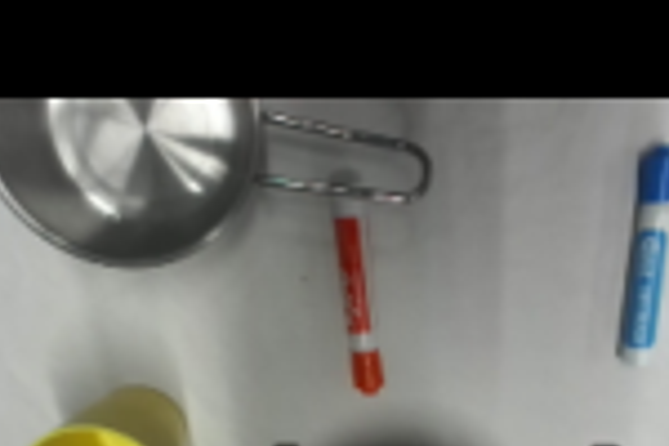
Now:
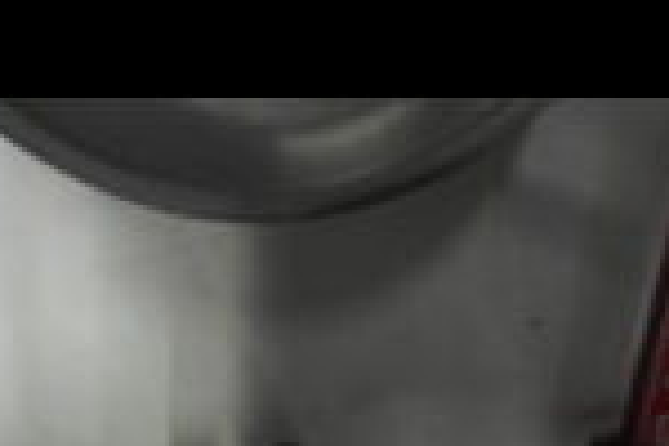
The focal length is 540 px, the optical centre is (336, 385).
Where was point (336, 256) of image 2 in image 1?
[209, 268]
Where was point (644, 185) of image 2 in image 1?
[324, 212]
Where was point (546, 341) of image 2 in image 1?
[308, 285]
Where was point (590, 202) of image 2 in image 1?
[306, 224]
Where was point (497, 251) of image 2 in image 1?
[275, 252]
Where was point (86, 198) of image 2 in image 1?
[100, 267]
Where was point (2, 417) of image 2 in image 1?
[81, 371]
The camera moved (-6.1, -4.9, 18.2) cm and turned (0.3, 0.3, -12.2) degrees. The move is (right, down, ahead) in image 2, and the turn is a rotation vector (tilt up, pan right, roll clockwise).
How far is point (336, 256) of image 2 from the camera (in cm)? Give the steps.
Same point in image 1: (209, 268)
Lens distortion: small
Corrected for the turn = (209, 268) rotated by (-0.3, -0.3, 12.2) degrees = (234, 246)
Disparity in x = 234 - 336 = -102 px
Pixels from centre = 234 - 336 = -102 px
Depth = (focal length * move right - pixels from centre * move ahead) / disparity = (540 * (-6.1) - (-102) * 18.2) / (-102) = (-3294 - (-1856.4)) / (-102) = -1437.6 / (-102) = 14.1 cm
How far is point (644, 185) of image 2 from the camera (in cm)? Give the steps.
Same point in image 1: (324, 212)
Lens distortion: small
Corrected for the turn = (324, 212) rotated by (-0.3, -0.3, 12.2) degrees = (358, 216)
Disparity in x = 358 - 644 = -286 px
Pixels from centre = 358 - 336 = 22 px
Depth = (focal length * move right - pixels from centre * move ahead) / disparity = (540 * (-6.1) - 22 * 18.2) / (-286) = (-3294 - 400.4) / (-286) = -3694.4 / (-286) = 12.9 cm
